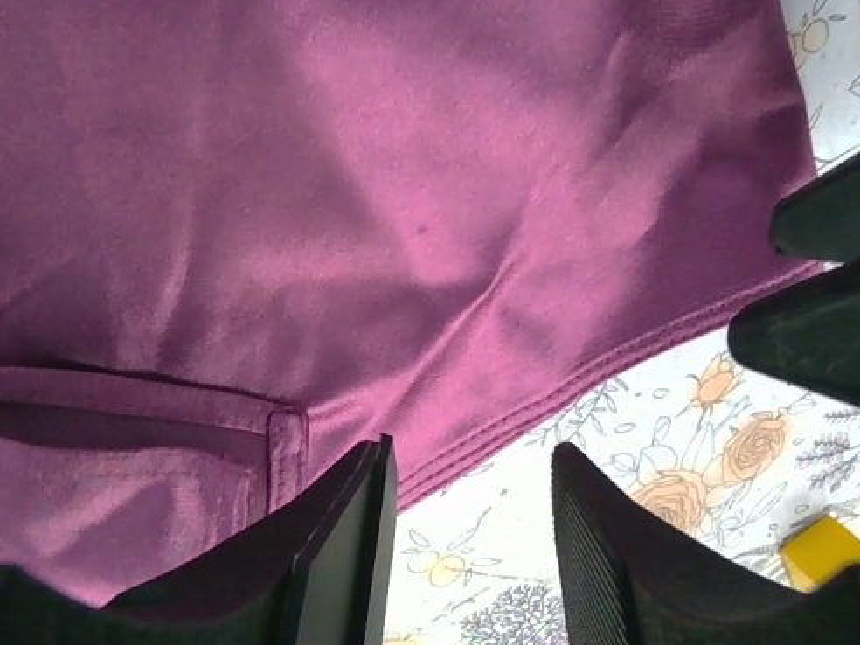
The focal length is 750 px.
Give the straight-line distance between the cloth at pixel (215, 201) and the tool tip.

The cloth at pixel (215, 201) is 7.3 cm away.

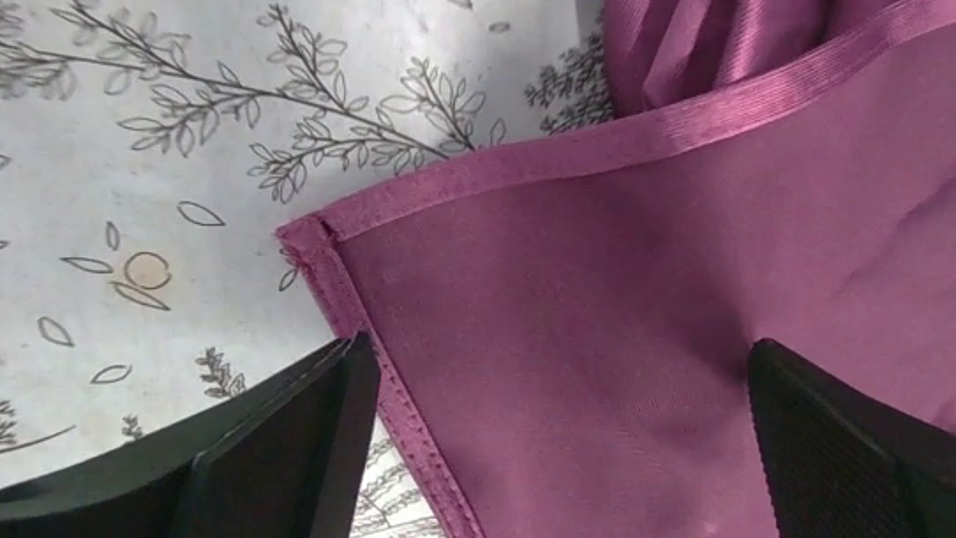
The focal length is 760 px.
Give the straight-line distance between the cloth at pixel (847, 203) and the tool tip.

The cloth at pixel (847, 203) is 6.6 cm away.

